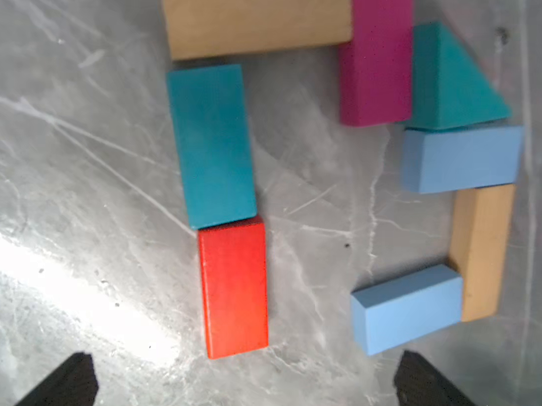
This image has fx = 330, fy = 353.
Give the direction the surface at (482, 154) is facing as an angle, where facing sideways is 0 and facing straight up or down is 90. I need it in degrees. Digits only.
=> 80
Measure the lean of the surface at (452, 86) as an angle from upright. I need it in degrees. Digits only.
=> 89
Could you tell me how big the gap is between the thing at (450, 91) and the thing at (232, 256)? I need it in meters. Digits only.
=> 0.08
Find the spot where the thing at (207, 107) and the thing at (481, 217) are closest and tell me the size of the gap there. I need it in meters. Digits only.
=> 0.12
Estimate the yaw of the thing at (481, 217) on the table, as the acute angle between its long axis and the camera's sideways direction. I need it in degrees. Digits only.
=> 90
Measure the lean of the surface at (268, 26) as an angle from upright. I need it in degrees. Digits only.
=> 89
